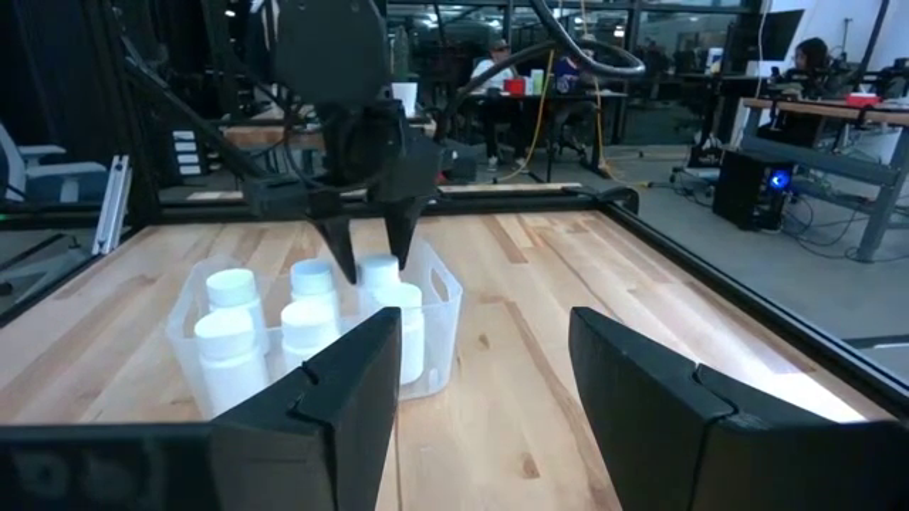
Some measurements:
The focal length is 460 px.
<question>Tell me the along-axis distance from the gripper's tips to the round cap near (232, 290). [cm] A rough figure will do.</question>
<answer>17 cm</answer>
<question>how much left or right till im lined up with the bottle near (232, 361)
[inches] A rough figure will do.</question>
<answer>left: 6 in</answer>
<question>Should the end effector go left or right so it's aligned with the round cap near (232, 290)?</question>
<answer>left</answer>
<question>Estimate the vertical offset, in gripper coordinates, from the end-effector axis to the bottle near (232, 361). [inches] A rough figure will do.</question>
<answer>down: 4 in</answer>
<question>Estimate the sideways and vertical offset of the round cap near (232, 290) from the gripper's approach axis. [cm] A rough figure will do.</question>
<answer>left: 15 cm and down: 7 cm</answer>
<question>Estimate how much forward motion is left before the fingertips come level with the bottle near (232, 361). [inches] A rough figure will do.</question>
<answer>6 in</answer>
